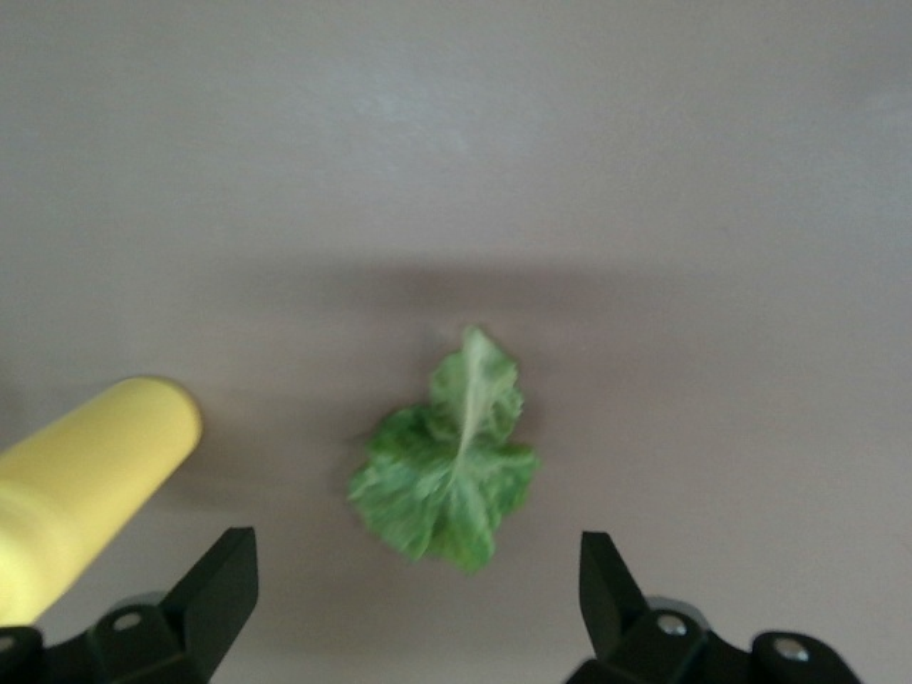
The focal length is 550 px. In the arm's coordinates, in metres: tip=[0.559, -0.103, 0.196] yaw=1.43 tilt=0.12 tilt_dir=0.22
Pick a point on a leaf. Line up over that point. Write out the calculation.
Leaf: at (449, 478)
Going straight down, the gripper lands at: (426, 366)
Error right in the image ≈ 0.013 m
Error up in the image ≈ -0.071 m
Image right, in the arm's axes = (cos(yaw), sin(yaw)) = (cos(1.43), sin(1.43)) = (0.140, 0.990)
Image up, in the arm's axes = (-sin(yaw), cos(yaw)) = (-0.990, 0.140)
Move = error right * image right + error up * image up = 0.013 * (0.140, 0.990) + (-0.071) * (-0.990, 0.140) = (0.072, 0.003) m
Target = tip + move = (0.559, -0.103) + (0.072, 0.003) = (0.631, -0.100) m
Distance to move = sqrt(0.072^2 + 0.003^2) = 0.072 m
Lined up before the move (within 0.02 m)? 0.072 >= 0.02, so no
